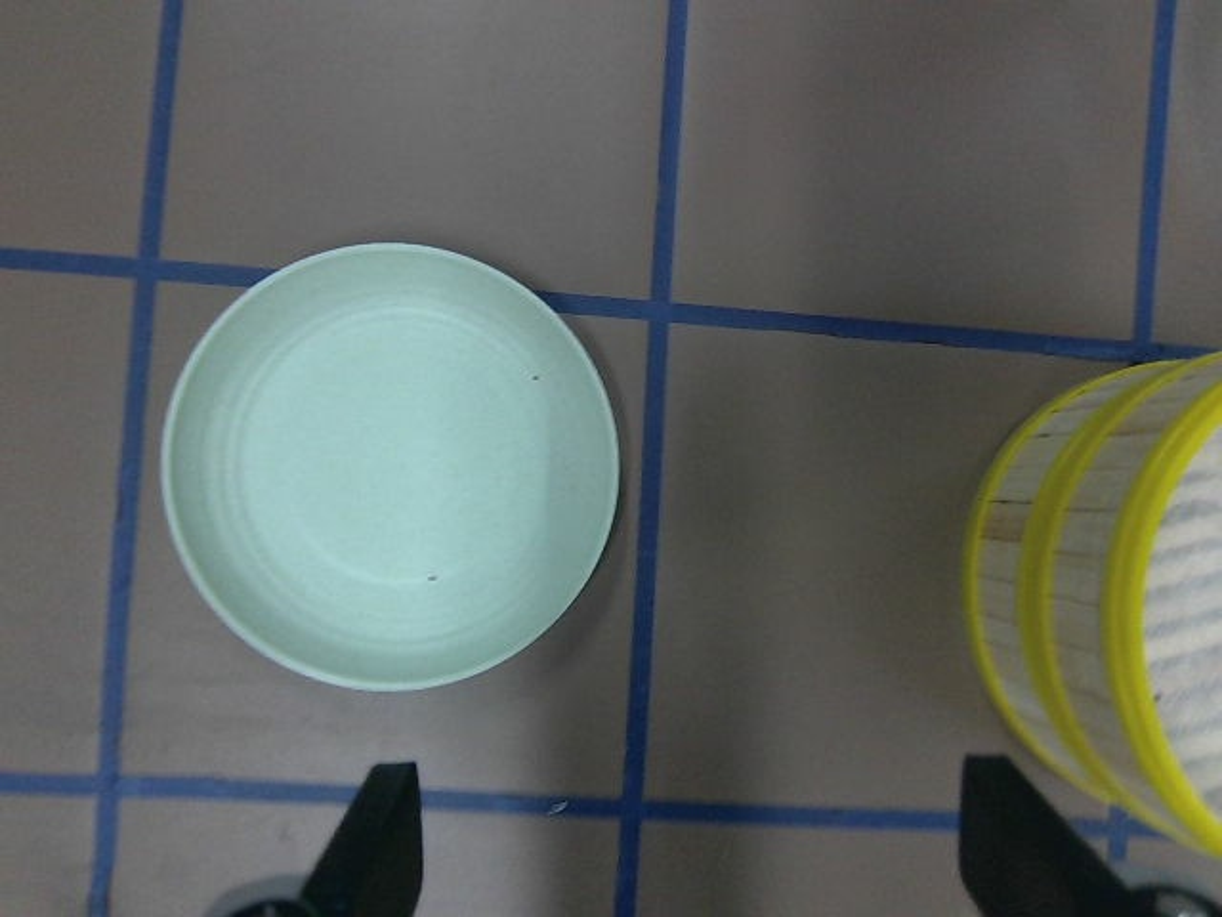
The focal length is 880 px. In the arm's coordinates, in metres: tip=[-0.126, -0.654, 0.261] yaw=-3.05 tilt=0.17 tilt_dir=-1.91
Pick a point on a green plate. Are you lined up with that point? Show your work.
Green plate: at (392, 453)
Spot straight below the gripper: (602, 610)
Error right in the picture ≈ -0.098 m
Error up in the picture ≈ 0.076 m
Picture right, in the arm's axes = (cos(yaw), sin(yaw)) = (cos(-3.05), sin(-3.05)) = (-0.996, -0.091)
Picture up, in the arm's axes = (-sin(yaw), cos(yaw)) = (0.091, -0.996)
Move = error right × picture right + error up × picture up = -0.098 × (-0.996, -0.091) + 0.076 × (0.091, -0.996) = (0.105, -0.067) m
New position = tip + move = (-0.126, -0.654) + (0.105, -0.067) = (-0.021, -0.721) m
Distance to move = √(0.105² + (-0.067)²) = 0.125 m
Lined up (within 0.02 m)? 0.125 ≥ 0.02, so no
